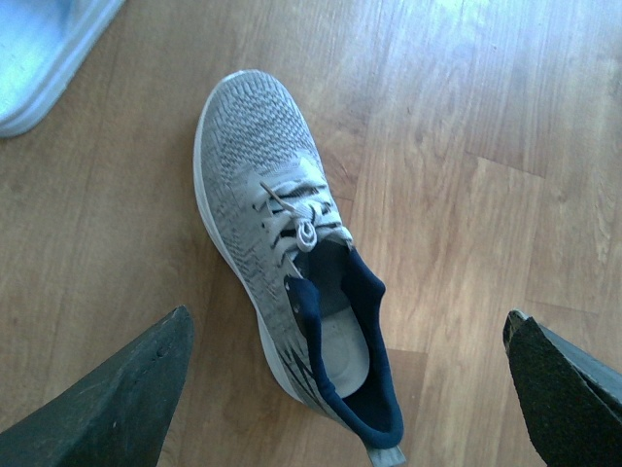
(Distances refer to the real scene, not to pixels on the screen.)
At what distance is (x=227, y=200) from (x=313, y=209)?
0.236 feet

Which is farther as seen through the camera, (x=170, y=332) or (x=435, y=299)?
(x=435, y=299)

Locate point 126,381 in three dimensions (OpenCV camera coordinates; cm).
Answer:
(-3.4, 2.6, 7.1)

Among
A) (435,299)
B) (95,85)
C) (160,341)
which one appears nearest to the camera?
(160,341)

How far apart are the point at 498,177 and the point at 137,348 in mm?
395

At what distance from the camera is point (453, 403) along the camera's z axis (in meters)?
0.386

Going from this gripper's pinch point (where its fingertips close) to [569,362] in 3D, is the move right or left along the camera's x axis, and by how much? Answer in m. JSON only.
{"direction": "right", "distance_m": 0.043}

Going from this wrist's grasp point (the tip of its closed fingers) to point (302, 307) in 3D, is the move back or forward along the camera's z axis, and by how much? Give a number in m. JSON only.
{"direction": "forward", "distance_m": 0.117}

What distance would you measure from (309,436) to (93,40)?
36.9 cm

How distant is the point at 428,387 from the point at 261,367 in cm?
16.7

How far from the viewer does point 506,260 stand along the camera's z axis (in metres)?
0.398

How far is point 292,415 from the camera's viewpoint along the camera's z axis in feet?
1.112

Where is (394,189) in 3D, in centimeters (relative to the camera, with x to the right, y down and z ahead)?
(7.8, -4.6, 36.0)

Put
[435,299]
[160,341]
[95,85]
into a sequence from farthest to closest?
[435,299], [95,85], [160,341]

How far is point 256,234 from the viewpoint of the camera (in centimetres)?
25.3

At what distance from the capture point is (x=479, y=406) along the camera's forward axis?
39.5cm

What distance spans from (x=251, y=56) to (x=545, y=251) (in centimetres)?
35.6

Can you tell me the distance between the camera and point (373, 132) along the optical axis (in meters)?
0.353

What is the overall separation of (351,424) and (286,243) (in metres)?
0.114

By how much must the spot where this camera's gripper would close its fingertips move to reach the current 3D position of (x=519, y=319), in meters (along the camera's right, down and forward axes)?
(0.042, -0.002, -0.008)

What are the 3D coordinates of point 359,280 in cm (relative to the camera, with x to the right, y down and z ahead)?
(2.9, 2.5, 23.4)

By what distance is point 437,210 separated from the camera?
37.3 centimetres

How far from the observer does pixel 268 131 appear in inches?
10.41

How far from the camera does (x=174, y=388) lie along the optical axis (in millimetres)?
91

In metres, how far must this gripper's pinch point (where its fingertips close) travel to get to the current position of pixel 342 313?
0.169

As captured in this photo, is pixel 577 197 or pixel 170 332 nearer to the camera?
pixel 170 332
